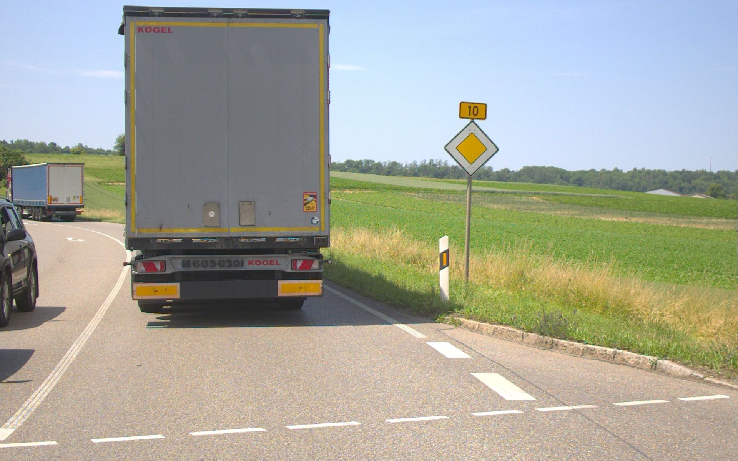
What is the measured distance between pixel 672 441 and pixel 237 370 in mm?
4764

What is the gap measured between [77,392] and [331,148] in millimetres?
5673

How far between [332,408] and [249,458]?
216 centimetres

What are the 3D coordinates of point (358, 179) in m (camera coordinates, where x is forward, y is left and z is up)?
(16.02, 0.10, 0.56)

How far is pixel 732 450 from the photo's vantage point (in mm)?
8677

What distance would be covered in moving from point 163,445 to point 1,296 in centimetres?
557

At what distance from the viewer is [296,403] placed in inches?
415

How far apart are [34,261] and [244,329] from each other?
3.69 m

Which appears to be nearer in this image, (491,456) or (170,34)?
(491,456)

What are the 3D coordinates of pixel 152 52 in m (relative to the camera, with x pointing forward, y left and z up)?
(15.69, 2.55, 2.06)

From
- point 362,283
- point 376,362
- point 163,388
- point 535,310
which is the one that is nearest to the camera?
point 163,388

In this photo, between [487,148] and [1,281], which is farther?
[487,148]

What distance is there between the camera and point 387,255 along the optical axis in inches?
1292

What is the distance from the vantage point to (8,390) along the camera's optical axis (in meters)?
11.1

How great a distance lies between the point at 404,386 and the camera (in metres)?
11.4

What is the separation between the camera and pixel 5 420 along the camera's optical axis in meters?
9.44

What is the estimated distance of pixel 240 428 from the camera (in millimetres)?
9331

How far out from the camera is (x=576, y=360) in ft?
43.7

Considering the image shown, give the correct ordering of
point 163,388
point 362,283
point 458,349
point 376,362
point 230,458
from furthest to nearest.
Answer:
point 362,283 → point 458,349 → point 376,362 → point 163,388 → point 230,458

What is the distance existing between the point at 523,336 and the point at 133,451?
7.04 metres

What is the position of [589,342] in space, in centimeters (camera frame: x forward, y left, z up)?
(1359, -230, -119)

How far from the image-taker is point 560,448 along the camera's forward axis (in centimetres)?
866

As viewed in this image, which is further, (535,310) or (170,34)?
(535,310)
